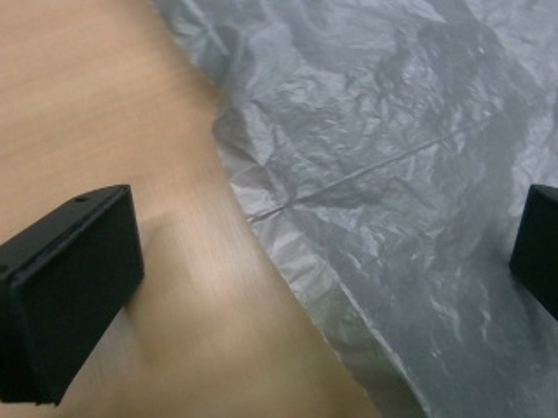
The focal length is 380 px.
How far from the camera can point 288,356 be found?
0.090 meters

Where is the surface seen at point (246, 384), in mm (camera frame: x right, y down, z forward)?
(-7, 41, 88)

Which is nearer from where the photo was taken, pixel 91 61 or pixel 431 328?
pixel 431 328

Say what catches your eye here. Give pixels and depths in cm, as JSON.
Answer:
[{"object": "bag", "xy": [422, 175], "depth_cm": 10.1}]

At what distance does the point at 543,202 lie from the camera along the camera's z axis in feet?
0.243

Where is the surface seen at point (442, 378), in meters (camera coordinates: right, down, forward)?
(0.038, 0.040, 0.086)

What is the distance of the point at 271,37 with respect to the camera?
118 millimetres

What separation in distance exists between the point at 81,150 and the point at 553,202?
11.7 cm

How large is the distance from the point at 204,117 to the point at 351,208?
50 mm

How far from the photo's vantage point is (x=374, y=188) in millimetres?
100

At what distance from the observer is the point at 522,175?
0.098 m

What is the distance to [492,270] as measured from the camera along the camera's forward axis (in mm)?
84

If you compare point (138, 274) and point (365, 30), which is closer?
point (138, 274)

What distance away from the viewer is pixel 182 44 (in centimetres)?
11.8

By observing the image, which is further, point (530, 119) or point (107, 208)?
point (530, 119)

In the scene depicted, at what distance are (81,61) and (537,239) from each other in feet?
0.435

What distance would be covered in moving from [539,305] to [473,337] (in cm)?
1.7

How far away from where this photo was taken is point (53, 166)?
4.24 inches
